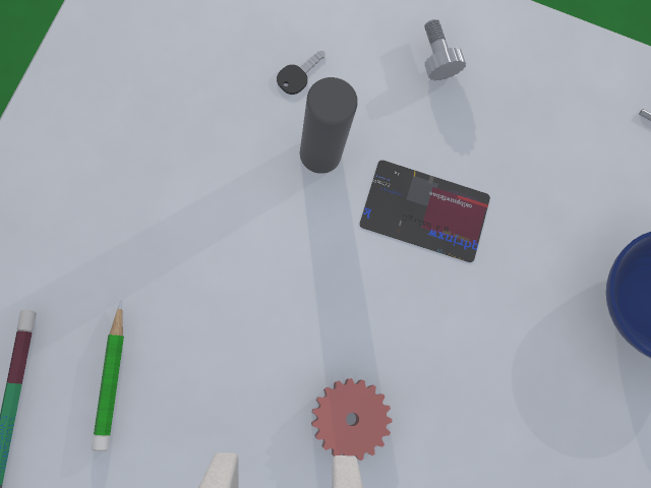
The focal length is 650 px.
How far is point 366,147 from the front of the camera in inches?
18.86

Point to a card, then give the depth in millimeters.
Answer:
(425,210), 471 millimeters

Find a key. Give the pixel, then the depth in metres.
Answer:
(297, 74), 0.484 metres

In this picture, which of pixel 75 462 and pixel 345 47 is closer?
pixel 75 462

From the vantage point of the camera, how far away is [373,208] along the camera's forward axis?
1.535 ft

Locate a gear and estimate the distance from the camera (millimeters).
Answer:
[364, 424], 420 millimeters

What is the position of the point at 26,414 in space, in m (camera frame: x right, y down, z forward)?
(-0.191, 0.109, 0.418)

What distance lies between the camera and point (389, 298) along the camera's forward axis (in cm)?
45.5

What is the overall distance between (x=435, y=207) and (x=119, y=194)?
0.735ft

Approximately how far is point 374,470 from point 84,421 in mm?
190

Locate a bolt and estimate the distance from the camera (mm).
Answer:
[442, 56], 471 mm

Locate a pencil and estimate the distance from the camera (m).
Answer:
[109,384], 0.417 m

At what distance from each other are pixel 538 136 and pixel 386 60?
129mm

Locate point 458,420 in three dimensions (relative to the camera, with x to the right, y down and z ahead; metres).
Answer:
(0.089, 0.119, 0.440)

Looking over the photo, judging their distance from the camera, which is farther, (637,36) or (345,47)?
(637,36)

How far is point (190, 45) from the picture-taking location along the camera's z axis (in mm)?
485

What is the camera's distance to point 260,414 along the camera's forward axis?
430 mm

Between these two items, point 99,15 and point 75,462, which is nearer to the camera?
point 75,462

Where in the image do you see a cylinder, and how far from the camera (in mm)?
[327,123], 385 mm

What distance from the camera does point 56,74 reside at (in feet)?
1.545

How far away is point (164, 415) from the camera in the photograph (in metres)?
0.425

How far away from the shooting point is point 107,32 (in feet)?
1.581

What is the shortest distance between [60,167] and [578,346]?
38.4 centimetres
